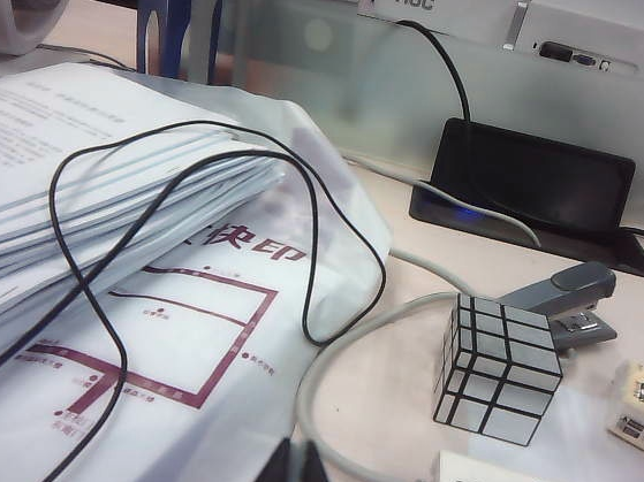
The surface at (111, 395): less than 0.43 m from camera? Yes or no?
yes
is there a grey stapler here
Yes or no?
yes
